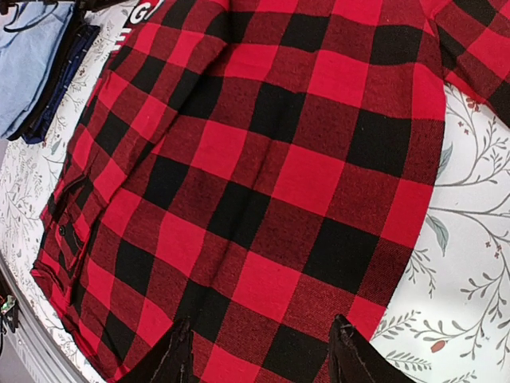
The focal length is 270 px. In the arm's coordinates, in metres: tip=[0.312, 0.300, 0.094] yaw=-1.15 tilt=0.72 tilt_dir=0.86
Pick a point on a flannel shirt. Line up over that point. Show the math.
Flannel shirt: at (243, 191)
Spot straight below the gripper: (303, 292)
Offset right in the picture ≈ -0.040 m
Offset up in the picture ≈ 0.070 m
Picture right, in the arm's axes = (cos(yaw), sin(yaw)) = (cos(-1.15), sin(-1.15)) = (0.408, -0.913)
Picture up, in the arm's axes = (-sin(yaw), cos(yaw)) = (0.913, 0.408)
Move = offset right * picture right + offset up * picture up = -0.040 * (0.408, -0.913) + 0.070 * (0.913, 0.408) = (0.048, 0.065) m
New position = tip + move = (0.312, 0.300) + (0.048, 0.065) = (0.360, 0.365) m
Distance to move = sqrt(0.048^2 + 0.065^2) = 0.081 m
Lined up already (within 0.02 m)? 0.081 >= 0.02, so no
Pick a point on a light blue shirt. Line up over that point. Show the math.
Light blue shirt: at (34, 60)
Spot straight below the gripper: (303, 292)
Offset right in the picture ≈ -0.345 m
Offset up in the picture ≈ 0.284 m
Picture right, in the arm's axes = (cos(yaw), sin(yaw)) = (cos(-1.15), sin(-1.15)) = (0.408, -0.913)
Picture up, in the arm's axes = (-sin(yaw), cos(yaw)) = (0.913, 0.408)
Move = offset right * picture right + offset up * picture up = -0.345 * (0.408, -0.913) + 0.284 * (0.913, 0.408) = (0.119, 0.431) m
New position = tip + move = (0.312, 0.300) + (0.119, 0.431) = (0.431, 0.731) m
Distance to move = sqrt(0.119^2 + 0.431^2) = 0.447 m
Lined up already (within 0.02 m)? 0.447 >= 0.02, so no
